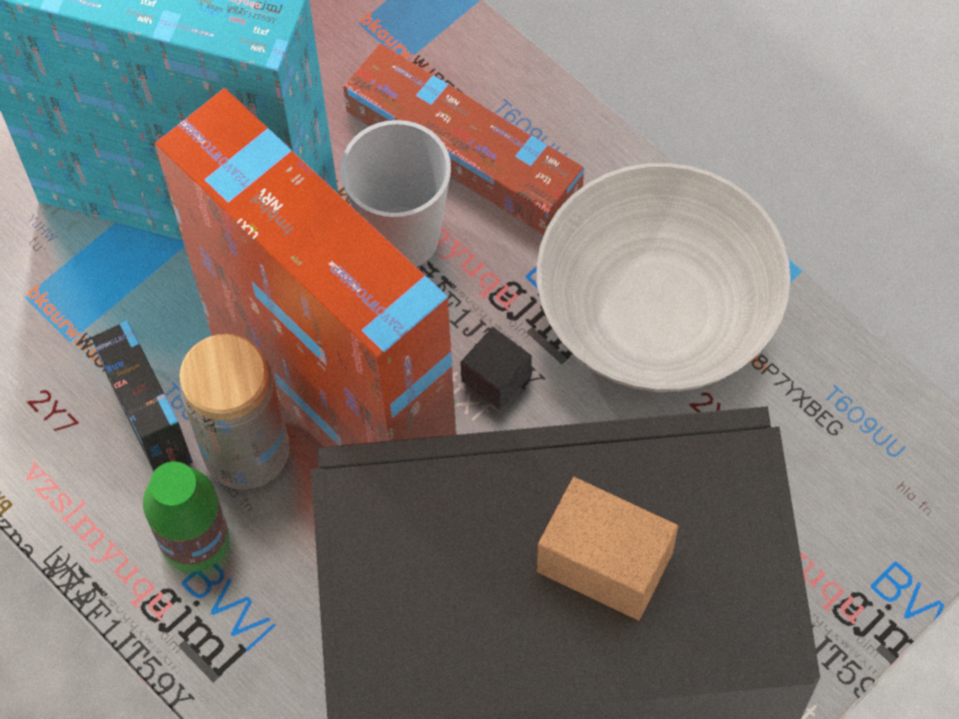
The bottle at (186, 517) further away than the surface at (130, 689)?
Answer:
No.
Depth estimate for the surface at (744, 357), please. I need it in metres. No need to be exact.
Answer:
1.5
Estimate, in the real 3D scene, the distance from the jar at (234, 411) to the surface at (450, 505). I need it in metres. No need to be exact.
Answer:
0.2
